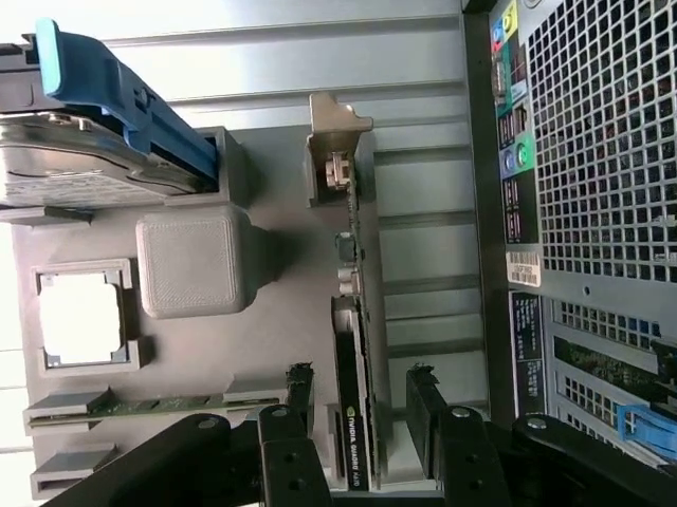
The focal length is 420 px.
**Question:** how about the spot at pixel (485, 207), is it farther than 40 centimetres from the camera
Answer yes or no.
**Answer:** no

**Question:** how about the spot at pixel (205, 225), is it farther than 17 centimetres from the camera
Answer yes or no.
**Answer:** no

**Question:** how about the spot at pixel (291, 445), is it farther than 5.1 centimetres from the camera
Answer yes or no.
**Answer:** yes

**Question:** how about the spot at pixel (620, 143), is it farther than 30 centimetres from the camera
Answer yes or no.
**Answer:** no

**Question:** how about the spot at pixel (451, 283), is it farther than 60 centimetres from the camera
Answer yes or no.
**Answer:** no

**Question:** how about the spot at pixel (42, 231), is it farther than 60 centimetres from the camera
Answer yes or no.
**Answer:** no

